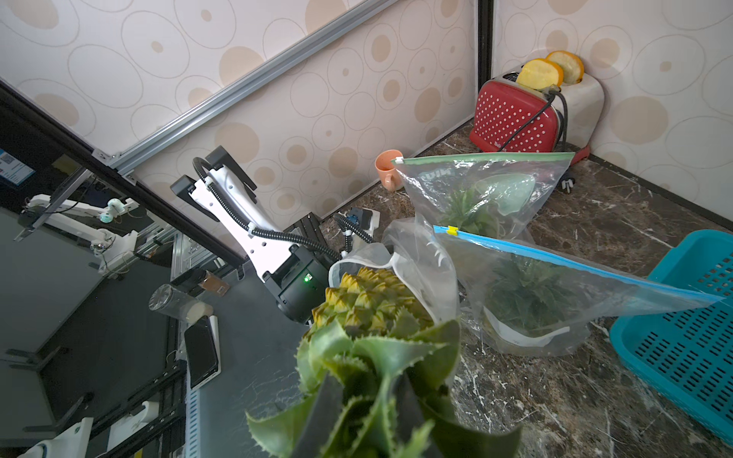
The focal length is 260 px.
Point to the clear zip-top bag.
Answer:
(416, 254)

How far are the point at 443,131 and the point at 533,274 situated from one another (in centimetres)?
75.9

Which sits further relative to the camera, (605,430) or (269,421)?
(605,430)

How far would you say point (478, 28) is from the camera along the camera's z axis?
0.77 meters

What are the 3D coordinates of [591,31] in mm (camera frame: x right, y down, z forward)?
(499, -403, 563)

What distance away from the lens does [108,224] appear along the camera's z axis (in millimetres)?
1079

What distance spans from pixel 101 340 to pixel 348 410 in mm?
2988

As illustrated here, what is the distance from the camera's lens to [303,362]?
0.10 meters

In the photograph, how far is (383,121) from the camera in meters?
0.82

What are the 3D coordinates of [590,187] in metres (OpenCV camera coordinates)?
(0.550, -0.090, 0.626)

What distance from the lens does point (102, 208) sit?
40.93 inches

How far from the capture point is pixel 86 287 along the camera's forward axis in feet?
7.85

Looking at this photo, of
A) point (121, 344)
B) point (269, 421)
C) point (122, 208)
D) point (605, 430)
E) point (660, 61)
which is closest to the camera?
point (269, 421)

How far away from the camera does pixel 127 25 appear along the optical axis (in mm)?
464

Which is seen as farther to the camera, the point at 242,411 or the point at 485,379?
the point at 242,411

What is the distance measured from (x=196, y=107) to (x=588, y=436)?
37.06 inches

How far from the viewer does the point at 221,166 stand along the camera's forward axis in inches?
14.68

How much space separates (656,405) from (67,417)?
112.86 inches
